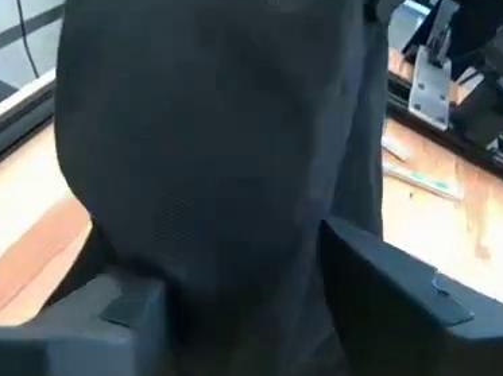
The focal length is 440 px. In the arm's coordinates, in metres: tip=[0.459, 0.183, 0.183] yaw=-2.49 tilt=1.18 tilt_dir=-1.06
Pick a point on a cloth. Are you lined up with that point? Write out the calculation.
Cloth: pixel (229, 132)
Where the gripper would land, going straight down: (259, 240)
Error right in the image ≈ -0.017 m
Error up in the image ≈ 0.008 m
Image right, in the arm's axes = (cos(yaw), sin(yaw)) = (cos(-2.49), sin(-2.49)) = (-0.795, -0.606)
Image up, in the arm's axes = (-sin(yaw), cos(yaw)) = (0.606, -0.795)
Move = error right · image right + error up · image up = -0.017 · (-0.795, -0.606) + 0.008 · (0.606, -0.795) = (0.018, 0.004) m
New position = tip + move = (0.459, 0.183) + (0.018, 0.004) = (0.477, 0.187) m
Distance to move = √(0.018² + 0.004²) = 0.018 m
Lined up (within 0.02 m)? 0.018 < 0.02, so yes
